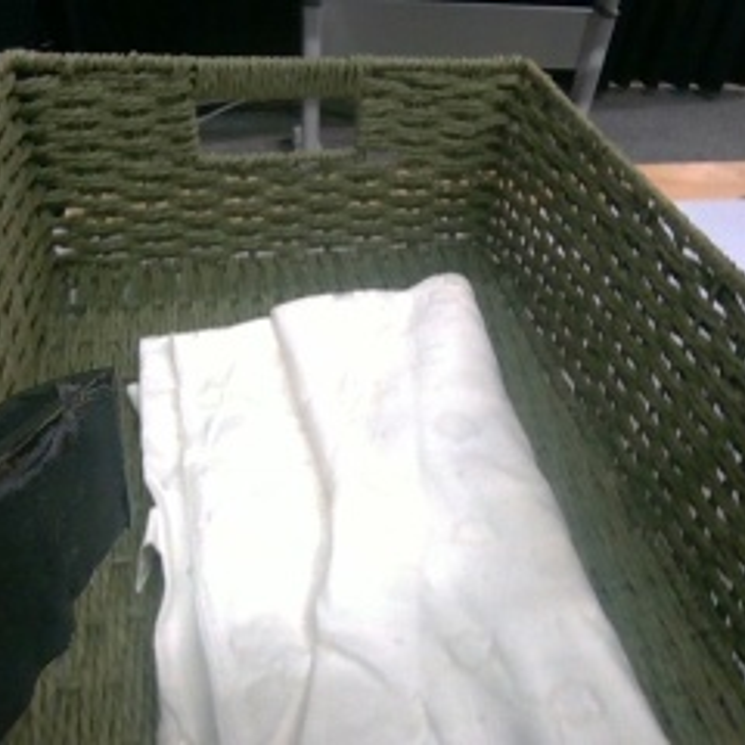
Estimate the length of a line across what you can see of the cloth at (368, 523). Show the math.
True span ≈ 15.1 cm
Edge pixels: (144, 540), (555, 509)
Span in pixels = √((555 − 144)² + (540 − 509)²) = 412 px
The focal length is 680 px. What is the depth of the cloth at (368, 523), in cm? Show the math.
Depth = focal length × true span ÷ span in pixels = 680 × 15.1 ÷ 412 = 24.9 cm
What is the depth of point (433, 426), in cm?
27.9
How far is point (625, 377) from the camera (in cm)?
29.1
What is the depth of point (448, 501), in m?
0.260
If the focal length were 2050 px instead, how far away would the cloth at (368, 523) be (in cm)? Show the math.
Depth = focal length × true span ÷ span in pixels = 2050 × 15.1 ÷ 412 = 75.1 cm
